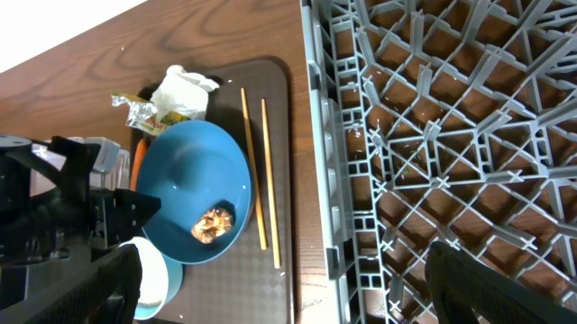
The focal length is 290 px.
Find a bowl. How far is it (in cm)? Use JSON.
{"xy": [193, 174], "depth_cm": 46.8}
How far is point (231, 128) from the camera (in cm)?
45.0
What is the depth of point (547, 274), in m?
0.283
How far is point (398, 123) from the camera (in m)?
0.339
